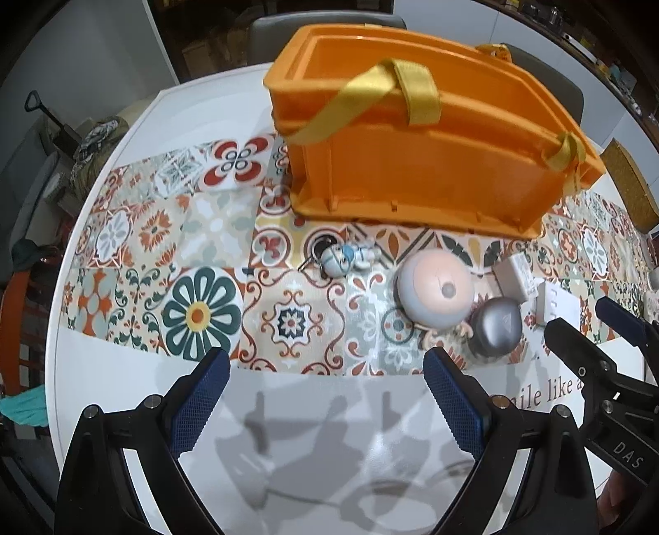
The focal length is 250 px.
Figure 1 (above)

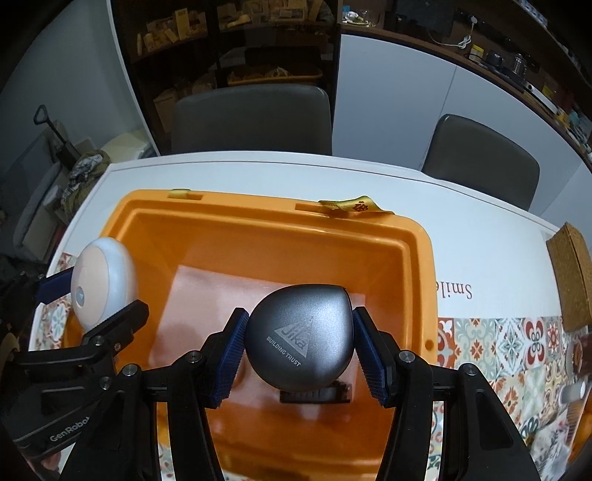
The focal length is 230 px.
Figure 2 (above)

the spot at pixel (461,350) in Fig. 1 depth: 19.9 centimeters
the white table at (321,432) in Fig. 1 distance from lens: 18.2 centimeters
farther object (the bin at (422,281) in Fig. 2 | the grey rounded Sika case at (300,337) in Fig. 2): the bin
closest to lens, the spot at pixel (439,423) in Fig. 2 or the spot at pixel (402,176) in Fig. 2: the spot at pixel (439,423) in Fig. 2
